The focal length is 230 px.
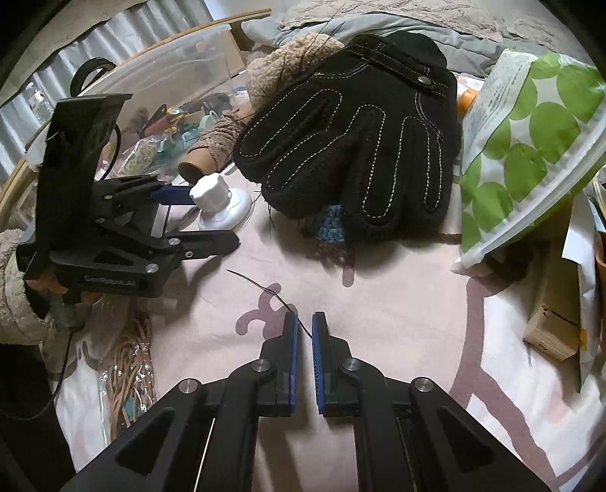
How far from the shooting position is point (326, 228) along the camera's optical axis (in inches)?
4.95

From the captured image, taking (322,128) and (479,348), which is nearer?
(479,348)

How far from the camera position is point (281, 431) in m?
0.085

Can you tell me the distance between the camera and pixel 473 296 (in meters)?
0.094

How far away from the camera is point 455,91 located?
130mm

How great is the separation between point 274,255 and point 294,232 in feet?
0.066

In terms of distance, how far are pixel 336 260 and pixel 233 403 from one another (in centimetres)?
9.3

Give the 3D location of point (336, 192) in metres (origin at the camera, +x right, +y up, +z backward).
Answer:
(0.016, 0.034, -0.115)

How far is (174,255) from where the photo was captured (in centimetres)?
12.3

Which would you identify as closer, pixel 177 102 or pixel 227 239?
pixel 227 239

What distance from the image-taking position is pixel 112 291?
0.099 meters

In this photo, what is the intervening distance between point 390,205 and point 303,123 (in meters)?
0.070

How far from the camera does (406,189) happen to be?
10.7 centimetres

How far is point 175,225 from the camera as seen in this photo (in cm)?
21.1

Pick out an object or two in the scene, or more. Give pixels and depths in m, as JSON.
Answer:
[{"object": "black stitched glove", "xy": [356, 151], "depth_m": 0.114}, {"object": "knob", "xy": [218, 204], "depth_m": 0.165}]

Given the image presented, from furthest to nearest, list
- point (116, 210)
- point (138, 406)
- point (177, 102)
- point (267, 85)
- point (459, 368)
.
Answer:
point (177, 102)
point (267, 85)
point (116, 210)
point (138, 406)
point (459, 368)

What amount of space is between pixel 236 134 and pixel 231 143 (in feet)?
0.058

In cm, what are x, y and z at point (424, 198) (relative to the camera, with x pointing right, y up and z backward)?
(6.2, 3.2, -10.7)
